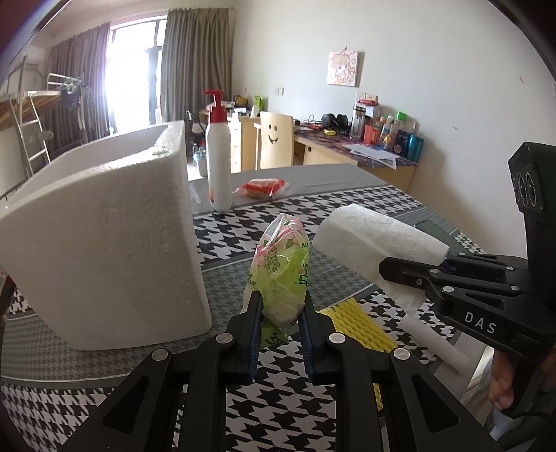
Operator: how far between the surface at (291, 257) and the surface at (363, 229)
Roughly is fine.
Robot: 3 inches.
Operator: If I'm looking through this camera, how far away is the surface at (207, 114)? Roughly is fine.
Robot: 96 inches.
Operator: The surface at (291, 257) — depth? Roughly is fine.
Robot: 4 inches.
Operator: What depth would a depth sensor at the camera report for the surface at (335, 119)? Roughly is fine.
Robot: 46 inches.
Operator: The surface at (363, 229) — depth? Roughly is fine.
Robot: 7 inches.
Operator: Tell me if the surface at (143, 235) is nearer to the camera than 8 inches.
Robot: Yes.
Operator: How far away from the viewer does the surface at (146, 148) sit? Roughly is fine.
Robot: 7 inches.
